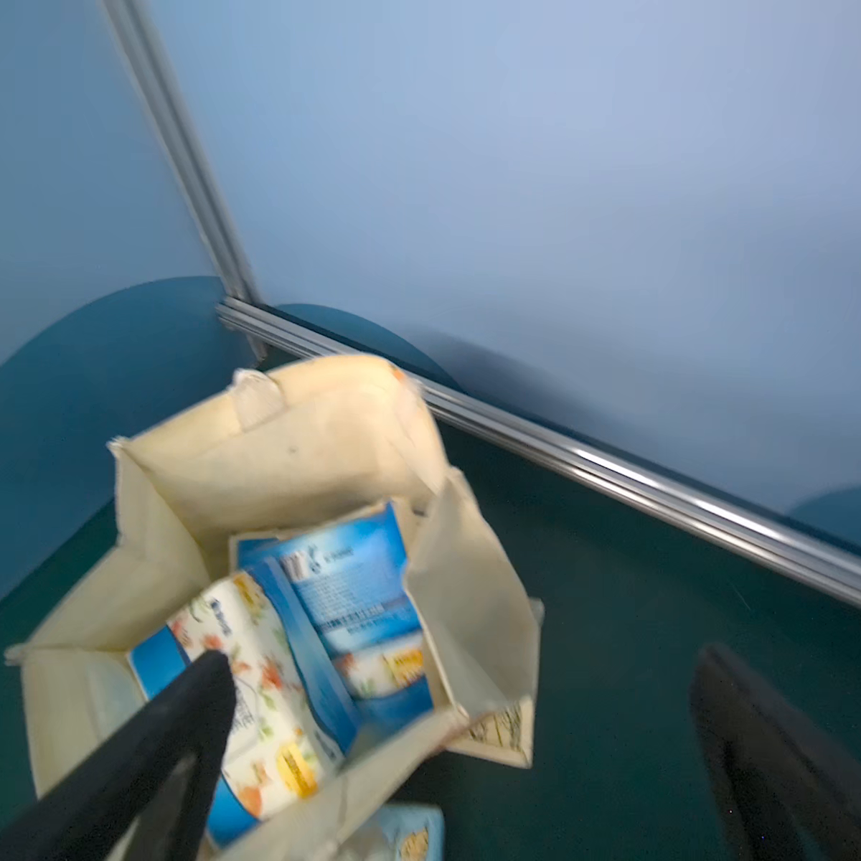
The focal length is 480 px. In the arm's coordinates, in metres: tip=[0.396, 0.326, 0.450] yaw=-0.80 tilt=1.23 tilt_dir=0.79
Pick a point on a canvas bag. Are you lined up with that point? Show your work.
Canvas bag: pixel (315, 440)
Going straight down, the gripper lands at: (478, 860)
Offset right in the picture ≈ -0.132 m
Offset up in the picture ≈ 0.248 m
Picture right, in the arm's axes = (cos(yaw), sin(yaw)) = (cos(-0.80), sin(-0.80)) = (0.697, -0.717)
Picture up, in the arm's axes = (-sin(yaw), cos(yaw)) = (0.717, 0.697)
Move = offset right × picture right + offset up × picture up = -0.132 × (0.697, -0.717) + 0.248 × (0.717, 0.697) = (0.086, 0.267) m
Target = tip + move = (0.396, 0.326) + (0.086, 0.267) = (0.482, 0.593) m
Length of the move = √(0.086² + 0.267²) = 0.281 m
Lined up (within 0.02 m)? 0.281 ≥ 0.02, so no
